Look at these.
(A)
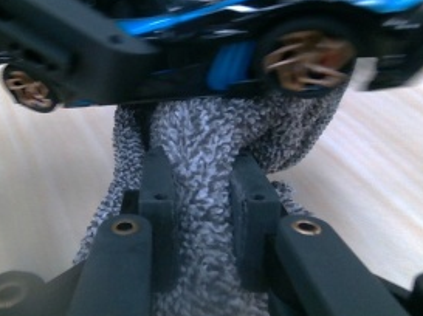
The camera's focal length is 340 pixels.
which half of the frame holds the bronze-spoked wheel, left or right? Right
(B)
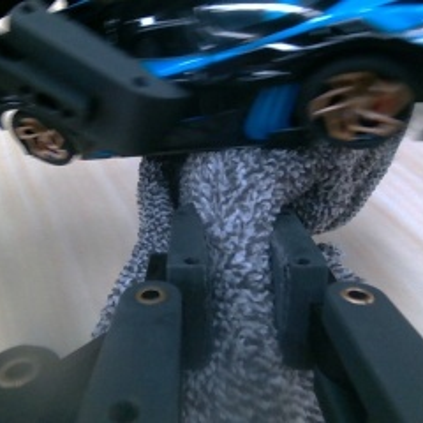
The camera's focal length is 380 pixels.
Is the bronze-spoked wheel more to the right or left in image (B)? Right
